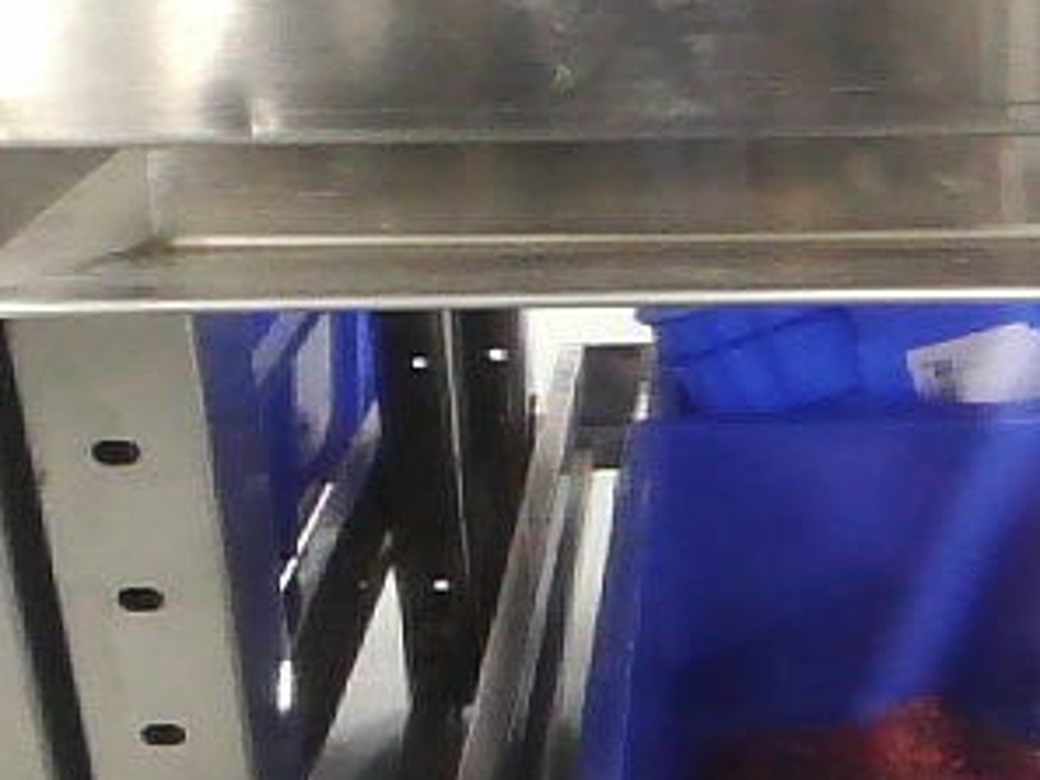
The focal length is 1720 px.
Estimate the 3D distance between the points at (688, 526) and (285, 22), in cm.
67.1
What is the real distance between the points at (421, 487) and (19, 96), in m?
1.03
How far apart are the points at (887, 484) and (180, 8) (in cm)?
67.8
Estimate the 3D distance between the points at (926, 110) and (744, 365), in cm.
65.9
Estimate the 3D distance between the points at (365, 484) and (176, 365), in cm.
75.7
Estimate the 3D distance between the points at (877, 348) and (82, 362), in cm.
53.2
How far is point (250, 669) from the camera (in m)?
0.51
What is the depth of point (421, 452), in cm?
127.3
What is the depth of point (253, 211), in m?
0.32
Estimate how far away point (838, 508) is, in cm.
90.8
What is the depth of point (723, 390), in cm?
94.2
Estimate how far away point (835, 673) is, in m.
0.93
